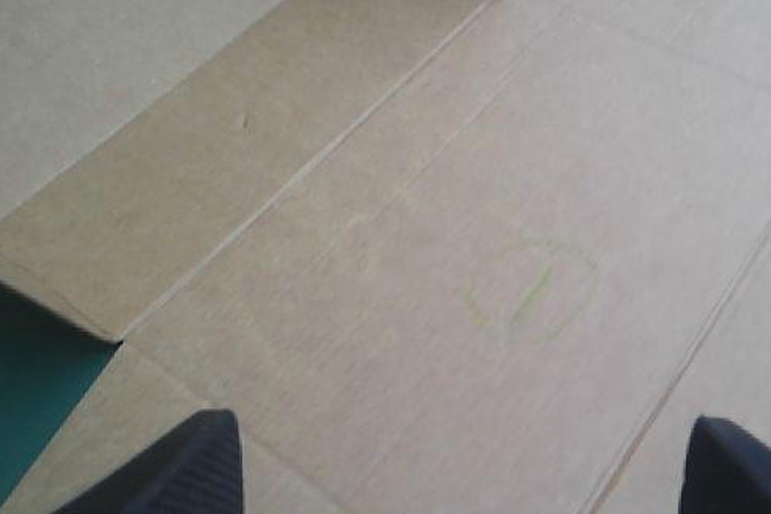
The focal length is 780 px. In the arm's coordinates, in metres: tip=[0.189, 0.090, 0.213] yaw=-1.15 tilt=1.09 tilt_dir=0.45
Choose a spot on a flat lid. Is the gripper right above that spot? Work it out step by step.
Flat lid: pixel (471, 239)
Where the gripper would land: below the picture
Offset right in the picture ≈ -0.001 m
Offset up in the picture ≈ 0.170 m
Picture right, in the arm's axes = (cos(yaw), sin(yaw)) = (cos(-1.15), sin(-1.15)) = (0.408, -0.913)
Picture up, in the arm's axes = (-sin(yaw), cos(yaw)) = (0.913, 0.408)
Move = offset right * picture right + offset up * picture up = -0.001 * (0.408, -0.913) + 0.170 * (0.913, 0.408) = (0.155, 0.070) m
Target = tip + move = (0.189, 0.090) + (0.155, 0.070) = (0.344, 0.160) m
Distance to move = sqrt(0.155^2 + 0.070^2) = 0.170 m
Lined up (within 0.02 m)? 0.170 >= 0.02, so no
